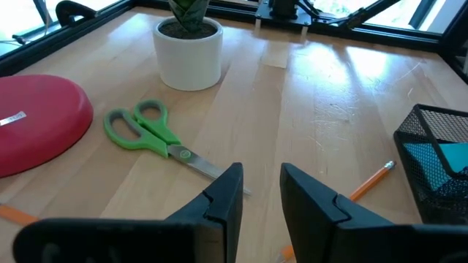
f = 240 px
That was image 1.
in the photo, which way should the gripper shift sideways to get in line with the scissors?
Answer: Left
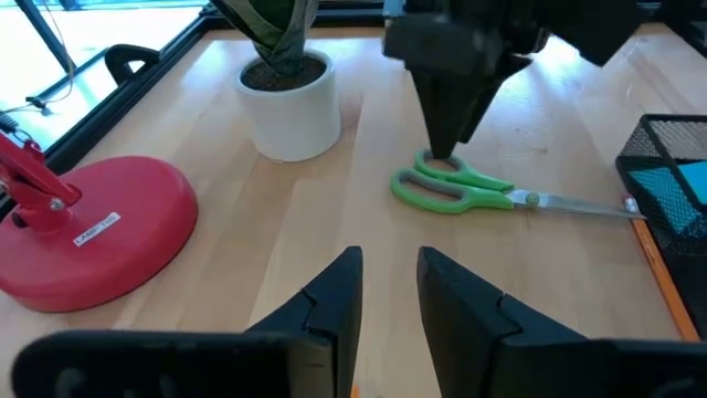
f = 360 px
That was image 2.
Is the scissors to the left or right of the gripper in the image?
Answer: Right
